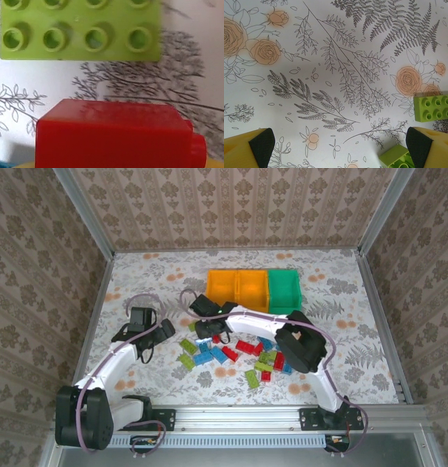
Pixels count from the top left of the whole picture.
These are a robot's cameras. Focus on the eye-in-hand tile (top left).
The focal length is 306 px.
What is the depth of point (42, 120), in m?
0.077
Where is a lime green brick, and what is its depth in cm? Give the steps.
Position in the image: (82, 19)
Edge pixels: (0, 18), (161, 18)
Apparent size = 161 - 0 = 161 px
Physical size ≈ 6.3 cm
Distance = focal length * physical size / apparent size = 306 * 6.3 / 161 = 12.0 cm
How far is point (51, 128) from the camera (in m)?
0.076
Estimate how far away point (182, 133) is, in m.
0.073
